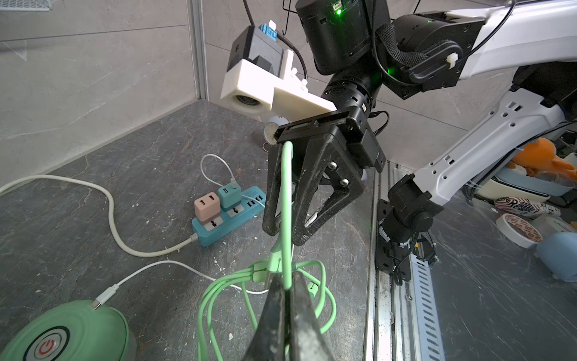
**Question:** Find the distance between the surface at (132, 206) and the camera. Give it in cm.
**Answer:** Roughly 42.1 cm

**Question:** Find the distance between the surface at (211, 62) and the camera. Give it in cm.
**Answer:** Roughly 78.7 cm

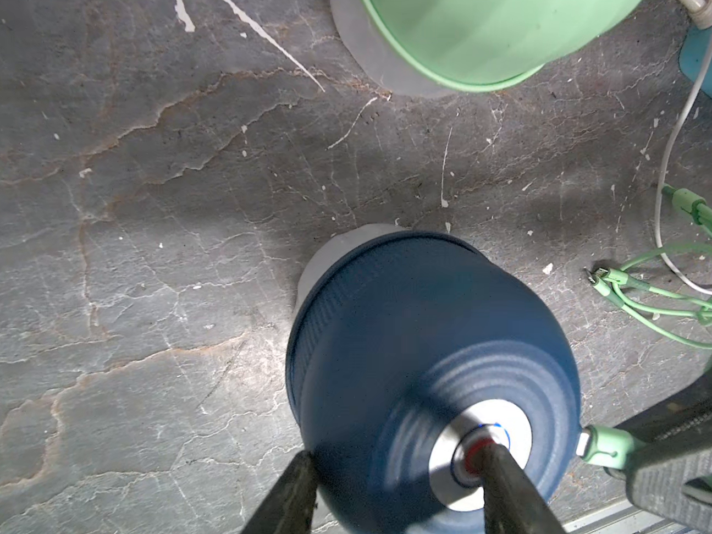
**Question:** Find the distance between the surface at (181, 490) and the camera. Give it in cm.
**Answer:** Roughly 19.8 cm

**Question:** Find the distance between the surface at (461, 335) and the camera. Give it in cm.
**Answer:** Roughly 8.5 cm

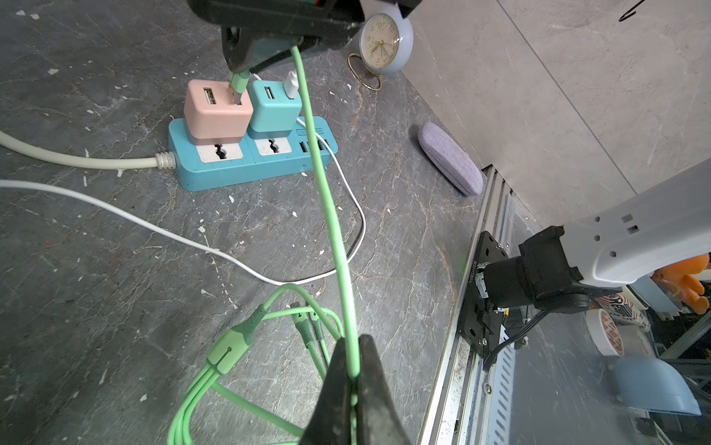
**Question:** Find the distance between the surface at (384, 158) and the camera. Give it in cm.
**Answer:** Roughly 38.5 cm

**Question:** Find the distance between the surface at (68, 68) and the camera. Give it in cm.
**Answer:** Roughly 20.4 cm

